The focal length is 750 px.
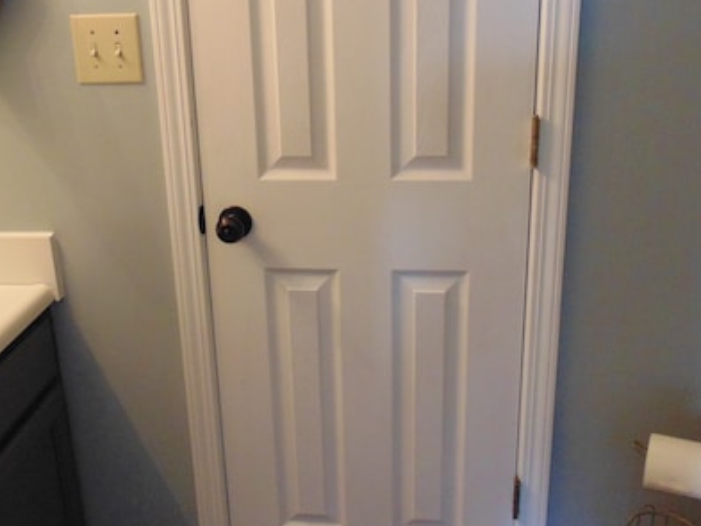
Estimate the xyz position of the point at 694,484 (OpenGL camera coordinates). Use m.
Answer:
(0.60, -0.39, -1.35)

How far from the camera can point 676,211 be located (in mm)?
1352

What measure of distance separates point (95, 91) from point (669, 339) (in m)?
1.17

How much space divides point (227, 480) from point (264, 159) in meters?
0.71

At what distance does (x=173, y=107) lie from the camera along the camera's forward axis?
4.43 ft

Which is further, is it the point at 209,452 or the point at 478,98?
the point at 209,452

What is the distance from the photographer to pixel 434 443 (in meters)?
1.56

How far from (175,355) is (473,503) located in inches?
27.3

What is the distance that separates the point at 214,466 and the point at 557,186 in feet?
2.98

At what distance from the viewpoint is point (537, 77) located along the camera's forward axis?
129 centimetres

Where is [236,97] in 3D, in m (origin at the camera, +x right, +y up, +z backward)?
(-0.21, 0.30, -1.34)

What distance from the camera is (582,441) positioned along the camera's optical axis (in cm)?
152

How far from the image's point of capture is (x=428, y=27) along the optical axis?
50.5 inches

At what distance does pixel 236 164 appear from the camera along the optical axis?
1.39m

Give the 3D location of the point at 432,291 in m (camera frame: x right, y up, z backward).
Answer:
(0.16, -0.05, -1.45)

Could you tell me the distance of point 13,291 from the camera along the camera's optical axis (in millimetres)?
1457

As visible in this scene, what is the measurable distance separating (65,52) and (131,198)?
0.95 feet

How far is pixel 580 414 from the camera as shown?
4.92ft

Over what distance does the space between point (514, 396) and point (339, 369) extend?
1.14 feet

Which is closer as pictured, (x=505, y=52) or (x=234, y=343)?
(x=505, y=52)
